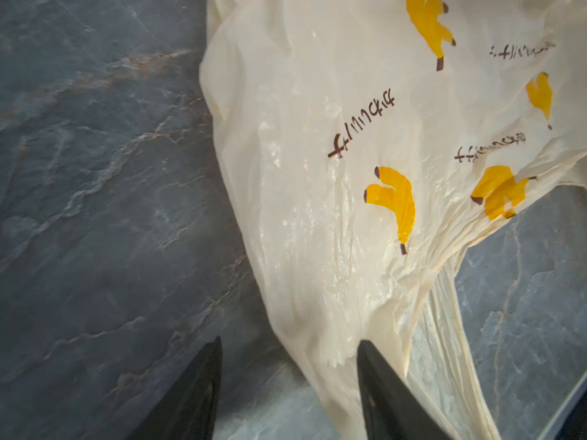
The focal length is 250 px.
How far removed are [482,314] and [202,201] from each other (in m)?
0.203

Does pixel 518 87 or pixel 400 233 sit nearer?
pixel 400 233

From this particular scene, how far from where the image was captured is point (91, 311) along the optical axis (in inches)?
3.81

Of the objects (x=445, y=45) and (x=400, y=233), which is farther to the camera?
(x=445, y=45)

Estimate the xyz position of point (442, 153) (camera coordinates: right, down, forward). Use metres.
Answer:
(0.096, -0.041, 0.165)

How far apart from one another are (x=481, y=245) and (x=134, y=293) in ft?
0.740

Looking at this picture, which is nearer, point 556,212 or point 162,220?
point 162,220

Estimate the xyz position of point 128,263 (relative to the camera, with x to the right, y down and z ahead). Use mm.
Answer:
(-71, 17, 103)

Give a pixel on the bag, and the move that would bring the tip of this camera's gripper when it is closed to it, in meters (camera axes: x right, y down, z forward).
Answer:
(326, 152), offset (0.021, -0.080, 0.027)

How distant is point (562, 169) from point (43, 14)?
325mm

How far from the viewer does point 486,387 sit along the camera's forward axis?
0.178 metres

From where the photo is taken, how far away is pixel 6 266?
0.088 m

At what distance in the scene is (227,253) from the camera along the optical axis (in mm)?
119

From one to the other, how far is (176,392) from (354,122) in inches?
5.26

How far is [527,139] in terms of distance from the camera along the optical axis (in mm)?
198

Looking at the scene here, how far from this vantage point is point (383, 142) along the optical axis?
14.6 cm

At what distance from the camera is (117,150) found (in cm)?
10.6

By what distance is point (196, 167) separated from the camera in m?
0.118
